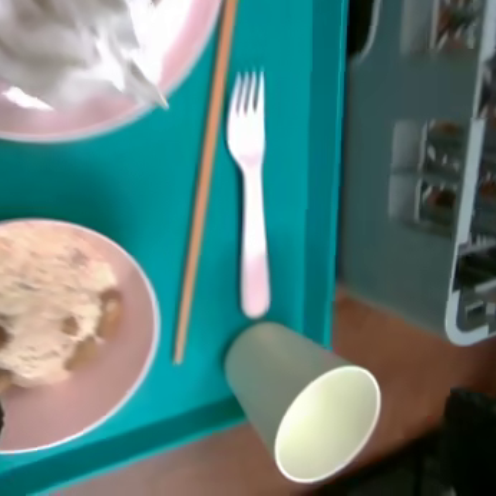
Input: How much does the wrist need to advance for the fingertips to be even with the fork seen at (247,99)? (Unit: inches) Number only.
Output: 8.3
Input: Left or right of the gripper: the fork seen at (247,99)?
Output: right
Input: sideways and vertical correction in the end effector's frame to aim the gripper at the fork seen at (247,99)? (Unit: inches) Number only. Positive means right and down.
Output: [0.6, -1.0]
